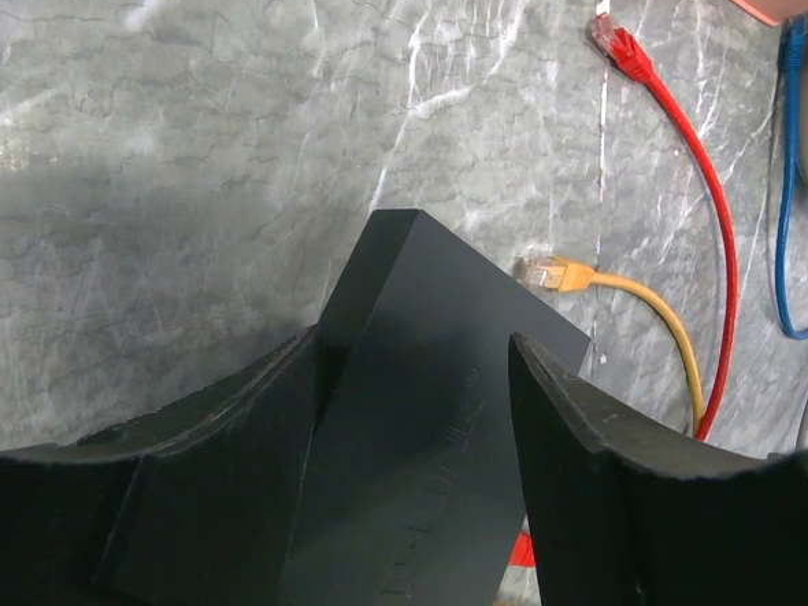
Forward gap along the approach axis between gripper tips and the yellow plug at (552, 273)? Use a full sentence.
The remaining forward travel before the fingers are even with the yellow plug at (552, 273) is 6 centimeters.
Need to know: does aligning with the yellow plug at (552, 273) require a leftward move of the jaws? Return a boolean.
False
